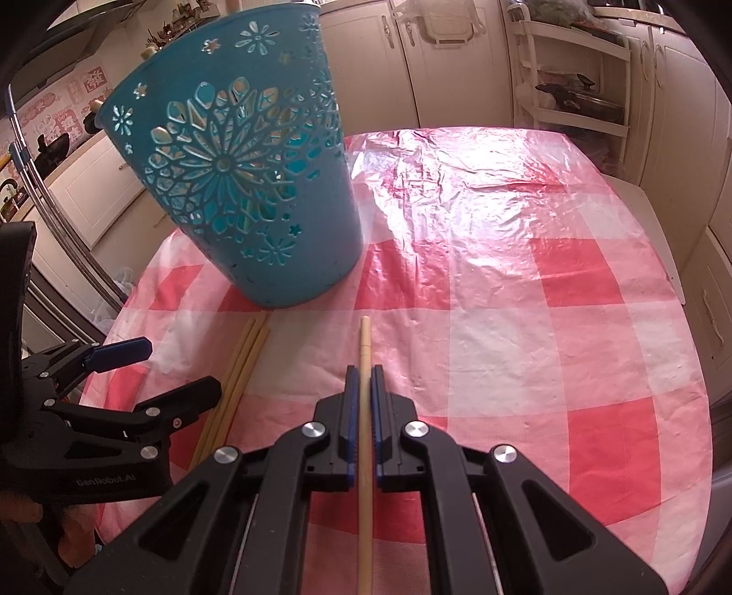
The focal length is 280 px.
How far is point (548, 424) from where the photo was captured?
9.7 cm

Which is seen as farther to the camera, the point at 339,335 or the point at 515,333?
the point at 339,335

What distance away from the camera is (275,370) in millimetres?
150

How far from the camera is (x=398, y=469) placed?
6.8 cm

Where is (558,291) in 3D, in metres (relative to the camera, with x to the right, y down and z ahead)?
(0.110, -0.009, 0.134)

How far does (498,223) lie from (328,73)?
0.15 metres

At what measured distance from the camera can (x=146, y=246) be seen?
94.3 cm

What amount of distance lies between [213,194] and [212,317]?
4.45 inches

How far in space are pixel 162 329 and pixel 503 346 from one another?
10.06 inches

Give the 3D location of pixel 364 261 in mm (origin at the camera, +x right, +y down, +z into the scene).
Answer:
(-1, -30, 186)

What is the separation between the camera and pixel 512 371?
0.384 feet

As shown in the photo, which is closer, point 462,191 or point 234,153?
point 234,153

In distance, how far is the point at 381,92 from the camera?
83.1 centimetres

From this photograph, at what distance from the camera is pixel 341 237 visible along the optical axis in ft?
0.54

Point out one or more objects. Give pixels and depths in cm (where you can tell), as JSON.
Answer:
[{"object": "single chopstick", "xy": [365, 348], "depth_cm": 13.9}, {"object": "white shelf rack", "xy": [572, 83]}]

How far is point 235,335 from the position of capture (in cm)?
17.3

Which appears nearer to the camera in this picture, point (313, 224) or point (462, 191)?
point (313, 224)

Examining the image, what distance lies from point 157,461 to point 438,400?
0.12m
